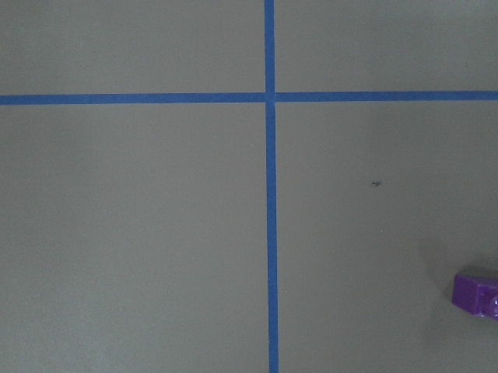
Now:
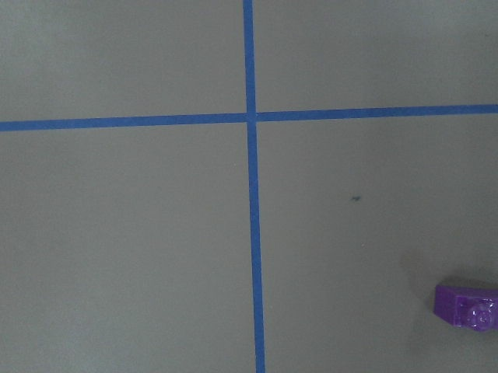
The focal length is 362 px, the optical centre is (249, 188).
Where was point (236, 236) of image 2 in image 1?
[251, 219]
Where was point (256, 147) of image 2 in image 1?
[274, 128]
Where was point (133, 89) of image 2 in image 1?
[149, 65]
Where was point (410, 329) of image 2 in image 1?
[427, 318]
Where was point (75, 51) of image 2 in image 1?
[89, 24]
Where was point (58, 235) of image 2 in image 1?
[69, 214]
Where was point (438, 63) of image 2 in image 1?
[463, 46]
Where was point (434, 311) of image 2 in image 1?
[453, 301]
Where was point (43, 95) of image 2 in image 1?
[56, 69]
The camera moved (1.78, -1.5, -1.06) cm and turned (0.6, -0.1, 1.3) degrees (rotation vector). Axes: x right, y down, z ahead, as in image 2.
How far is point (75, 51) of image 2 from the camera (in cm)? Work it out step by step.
Same point in image 1: (89, 24)
Lens distortion: small
Without the rotation = (89, 24) rotated by (-0.6, 0.1, -1.3) degrees = (87, 32)
Disparity in y = 32 - 51 = -19 px
Pixels from centre = 32 - 188 = -156 px
Depth = (focal length * move down - pixels from centre * move ahead) / disparity = (362 * (-1.5) - (-156) * (-1.06)) / (-19) = (-543 - 165.36) / (-19) = -708.36 / (-19) = 37.3 cm
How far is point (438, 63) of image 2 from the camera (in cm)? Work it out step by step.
Same point in image 1: (463, 46)
Lens distortion: small
Without the rotation = (463, 46) rotated by (-0.6, 0.1, -1.3) degrees = (460, 45)
Disparity in x = 460 - 438 = 22 px
Pixels from centre = 460 - 249 = 211 px
Depth = (focal length * move right - pixels from centre * move ahead) / disparity = (362 * 1.78 - 211 * (-1.06)) / 22 = (644.36 - (-223.66)) / 22 = 868.02 / 22 = 39.5 cm
